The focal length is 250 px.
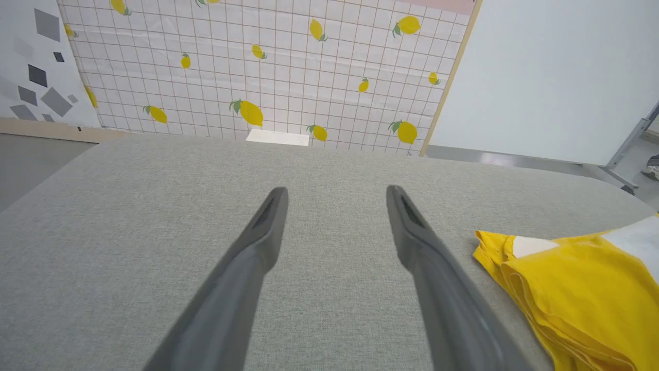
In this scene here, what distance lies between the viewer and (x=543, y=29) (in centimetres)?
93.3

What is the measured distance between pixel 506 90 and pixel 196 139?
4.045 ft

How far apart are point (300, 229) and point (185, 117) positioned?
853 millimetres

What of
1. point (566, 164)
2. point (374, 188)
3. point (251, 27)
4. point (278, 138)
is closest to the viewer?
point (374, 188)

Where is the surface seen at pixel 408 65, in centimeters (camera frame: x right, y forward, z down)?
(26.6, 83.0, -37.1)

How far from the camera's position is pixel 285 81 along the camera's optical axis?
2.781 ft

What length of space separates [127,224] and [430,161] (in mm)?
463

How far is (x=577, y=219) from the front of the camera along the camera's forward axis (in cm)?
36.6

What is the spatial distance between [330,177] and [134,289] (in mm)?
252

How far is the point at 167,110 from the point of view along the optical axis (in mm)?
894

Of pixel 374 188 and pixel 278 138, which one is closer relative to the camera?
pixel 374 188

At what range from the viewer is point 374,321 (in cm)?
20.8

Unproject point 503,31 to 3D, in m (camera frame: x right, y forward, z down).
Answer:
(0.676, 0.938, -0.562)

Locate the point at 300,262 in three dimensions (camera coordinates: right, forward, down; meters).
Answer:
(-0.027, 0.244, 0.083)

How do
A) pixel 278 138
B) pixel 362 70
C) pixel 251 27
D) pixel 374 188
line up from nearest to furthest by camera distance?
pixel 374 188 → pixel 251 27 → pixel 362 70 → pixel 278 138

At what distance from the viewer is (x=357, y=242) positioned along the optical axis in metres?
0.270

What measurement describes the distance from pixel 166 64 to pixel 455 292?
101.0 centimetres

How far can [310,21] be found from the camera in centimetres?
74.9

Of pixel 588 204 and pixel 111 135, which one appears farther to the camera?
pixel 111 135

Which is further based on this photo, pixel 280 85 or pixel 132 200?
pixel 280 85

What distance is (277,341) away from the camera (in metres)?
0.189

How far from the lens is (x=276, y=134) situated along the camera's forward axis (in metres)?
0.942

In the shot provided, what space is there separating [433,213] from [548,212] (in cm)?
20.2
